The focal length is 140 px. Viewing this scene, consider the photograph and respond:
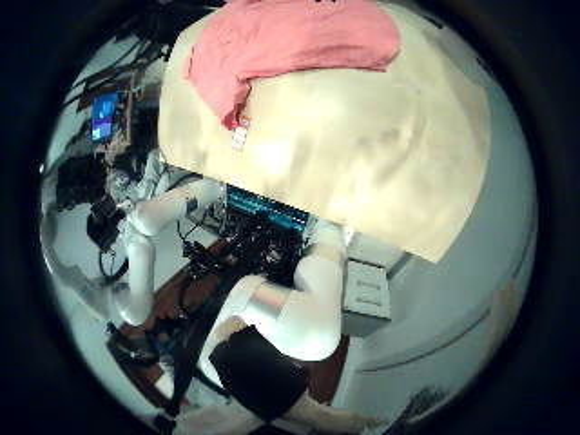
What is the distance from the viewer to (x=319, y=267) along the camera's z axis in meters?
0.227

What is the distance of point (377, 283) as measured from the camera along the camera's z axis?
970 millimetres

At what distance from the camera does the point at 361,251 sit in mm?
1205

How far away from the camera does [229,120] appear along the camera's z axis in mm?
295

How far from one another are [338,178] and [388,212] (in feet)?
0.475

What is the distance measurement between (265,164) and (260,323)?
0.334m

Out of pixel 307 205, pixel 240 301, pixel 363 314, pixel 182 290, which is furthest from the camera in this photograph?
pixel 363 314

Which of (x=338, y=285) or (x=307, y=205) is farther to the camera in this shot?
(x=307, y=205)

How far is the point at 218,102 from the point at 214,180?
27.7 centimetres

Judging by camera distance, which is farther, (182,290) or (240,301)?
(182,290)

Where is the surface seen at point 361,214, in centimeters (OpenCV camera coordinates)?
(17.9, 0.2, 30.0)

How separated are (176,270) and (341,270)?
70.70 inches

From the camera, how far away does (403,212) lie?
254mm

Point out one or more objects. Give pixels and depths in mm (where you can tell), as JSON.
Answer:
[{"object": "garment", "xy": [290, 48]}, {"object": "white arm bases", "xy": [290, 309], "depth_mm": 158}, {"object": "table", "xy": [363, 145], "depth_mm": 236}]

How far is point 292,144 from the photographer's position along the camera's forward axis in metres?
0.291

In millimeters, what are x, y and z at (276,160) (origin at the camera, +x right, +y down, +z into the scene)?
(-24, -132, 324)

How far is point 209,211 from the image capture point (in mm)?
545

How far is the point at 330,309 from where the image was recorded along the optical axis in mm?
164
